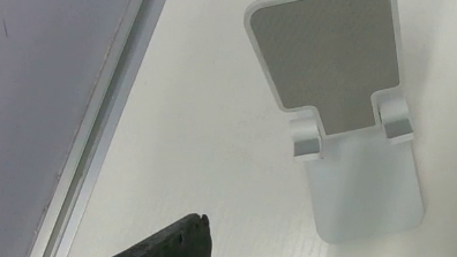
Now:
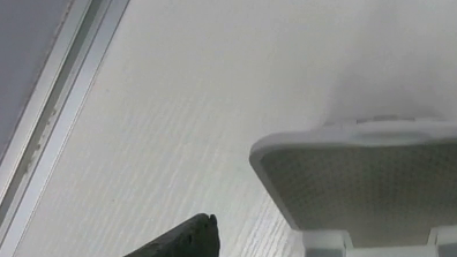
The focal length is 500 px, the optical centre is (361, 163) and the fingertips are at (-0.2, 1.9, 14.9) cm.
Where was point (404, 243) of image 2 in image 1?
[361, 123]
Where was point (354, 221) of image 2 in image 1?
[317, 94]
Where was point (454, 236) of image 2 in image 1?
[389, 107]
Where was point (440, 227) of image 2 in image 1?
[376, 93]
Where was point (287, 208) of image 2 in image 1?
[273, 80]
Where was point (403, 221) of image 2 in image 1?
[349, 87]
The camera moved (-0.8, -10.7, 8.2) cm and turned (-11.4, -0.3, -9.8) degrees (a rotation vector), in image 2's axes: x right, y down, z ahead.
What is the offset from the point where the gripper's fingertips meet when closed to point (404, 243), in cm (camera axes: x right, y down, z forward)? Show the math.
In image 1: (361, 123)
Lens distortion: small
With the camera's turn undone = (361, 123) rotated by (11.4, 0.3, 9.8) degrees = (379, 21)
Disparity in y = 21 - 243 = -222 px
Pixels from centre = 21 - 163 = -142 px
Depth = (focal length × move down - pixels from centre × move ahead) / disparity = (500 × (-10.7) - (-142) × 8.2) / (-222) = (-5350 - (-1164.4)) / (-222) = -4185.6 / (-222) = 18.9 cm
Right of the camera = (x - centre x) × depth / focal length = (404 - 361) × 18.9 / 500 = 1.6 cm
Down from the camera = (y - centre y) × depth / focal length = (243 - 163) × 18.9 / 500 = 3.0 cm
From the fingertips = (right, down, depth) - fingertips = (1.6, 3.0, 18.9) - (-0.2, 1.9, 14.9) = (1.8, 1.1, 4.0) cm
Between the fingers? no
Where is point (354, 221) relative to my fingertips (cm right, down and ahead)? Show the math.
In image 1: (317, 94)
Lens distortion: small
With the camera's turn undone = (317, 94) rotated by (11.4, 0.3, 9.8) degrees = (339, -18)
Disparity in y = -18 - 221 = -239 px
Pixels from centre = -18 - 163 = -181 px
Depth = (focal length × move down - pixels from centre × move ahead) / disparity = (500 × (-10.7) - (-181) × 8.2) / (-239) = (-5350 - (-1484.2)) / (-239) = -3865.8 / (-239) = 16.2 cm
Right of the camera = (x - centre x) × depth / focal length = (354 - 361) × 16.2 / 500 = -0.2 cm
Down from the camera = (y - centre y) × depth / focal length = (221 - 163) × 16.2 / 500 = 1.9 cm
From the fingertips = (right, down, depth) - fingertips = (-0.2, 1.9, 16.2) - (-0.2, 1.9, 14.9) = (0.0, 0.0, 1.3) cm
Between the fingers? maybe
